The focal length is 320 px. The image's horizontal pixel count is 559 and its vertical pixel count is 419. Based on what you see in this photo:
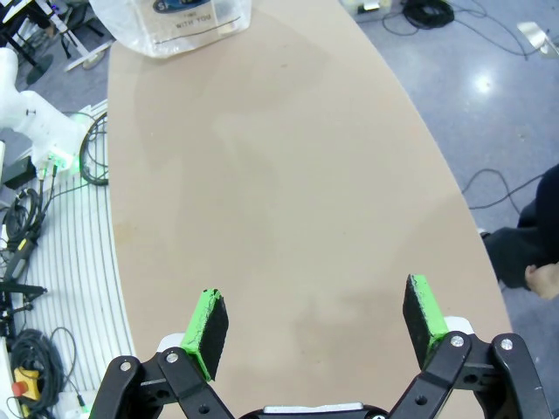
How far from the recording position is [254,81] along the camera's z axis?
1.763ft

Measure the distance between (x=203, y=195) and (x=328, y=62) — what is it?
0.321 m

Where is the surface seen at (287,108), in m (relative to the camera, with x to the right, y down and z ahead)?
(0.022, -0.182, 0.503)

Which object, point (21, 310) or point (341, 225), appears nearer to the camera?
point (341, 225)

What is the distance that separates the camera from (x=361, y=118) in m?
0.469

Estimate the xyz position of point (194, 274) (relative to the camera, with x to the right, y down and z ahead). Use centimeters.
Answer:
(-11.6, 8.0, 44.6)

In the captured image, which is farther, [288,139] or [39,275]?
[39,275]

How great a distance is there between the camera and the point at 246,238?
0.447 meters

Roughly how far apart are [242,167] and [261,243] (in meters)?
0.128

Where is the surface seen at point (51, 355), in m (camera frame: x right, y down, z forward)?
(-0.595, 0.364, 0.643)

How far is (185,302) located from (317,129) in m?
0.327

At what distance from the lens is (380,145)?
447mm

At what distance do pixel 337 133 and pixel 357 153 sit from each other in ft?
0.153

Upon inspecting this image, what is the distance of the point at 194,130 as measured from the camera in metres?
0.531

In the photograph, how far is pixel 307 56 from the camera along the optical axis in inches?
20.94

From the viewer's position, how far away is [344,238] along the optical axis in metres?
0.417

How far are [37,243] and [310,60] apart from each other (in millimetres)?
872

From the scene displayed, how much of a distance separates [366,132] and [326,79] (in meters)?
0.127

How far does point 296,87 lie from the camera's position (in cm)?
51.3

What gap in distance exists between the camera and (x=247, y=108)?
1.709ft
